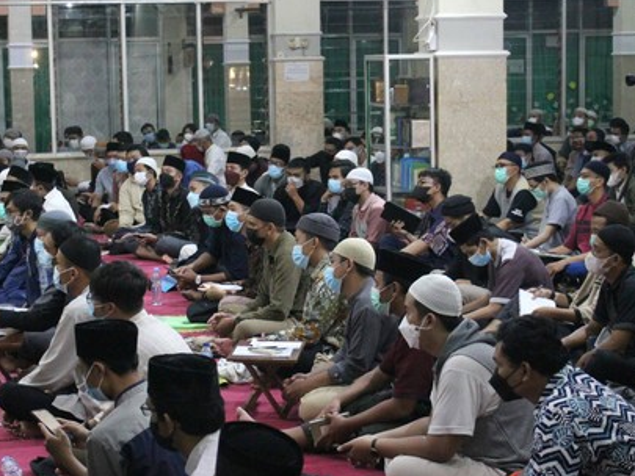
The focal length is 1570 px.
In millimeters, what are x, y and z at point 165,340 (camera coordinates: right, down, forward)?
(-637, 430, 6547)

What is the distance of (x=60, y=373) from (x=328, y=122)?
48.9 ft

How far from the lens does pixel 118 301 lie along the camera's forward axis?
6.61m

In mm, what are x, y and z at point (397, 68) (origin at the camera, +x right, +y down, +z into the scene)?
(803, -1710, 15789)

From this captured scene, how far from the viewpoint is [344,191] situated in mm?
13415

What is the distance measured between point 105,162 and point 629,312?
1158 cm

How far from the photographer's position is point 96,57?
21922 mm

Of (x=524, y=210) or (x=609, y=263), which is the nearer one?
(x=609, y=263)

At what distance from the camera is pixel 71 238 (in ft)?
26.6

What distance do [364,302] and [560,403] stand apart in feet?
9.59

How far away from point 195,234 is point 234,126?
7.84m

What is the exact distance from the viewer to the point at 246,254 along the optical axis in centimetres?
1205

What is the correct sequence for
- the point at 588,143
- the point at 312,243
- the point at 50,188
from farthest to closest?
1. the point at 588,143
2. the point at 50,188
3. the point at 312,243

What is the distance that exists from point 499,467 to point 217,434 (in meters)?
1.79

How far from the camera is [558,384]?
4987mm

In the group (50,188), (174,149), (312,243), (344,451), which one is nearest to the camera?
(344,451)

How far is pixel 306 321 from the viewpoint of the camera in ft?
28.2

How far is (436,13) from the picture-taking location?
15.4 meters

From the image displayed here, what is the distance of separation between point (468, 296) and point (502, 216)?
4.91m

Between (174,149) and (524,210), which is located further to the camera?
(174,149)

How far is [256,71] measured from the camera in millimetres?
21974

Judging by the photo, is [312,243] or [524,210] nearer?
[312,243]

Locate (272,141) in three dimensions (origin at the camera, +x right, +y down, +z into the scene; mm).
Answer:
(-616, -1305, 21206)
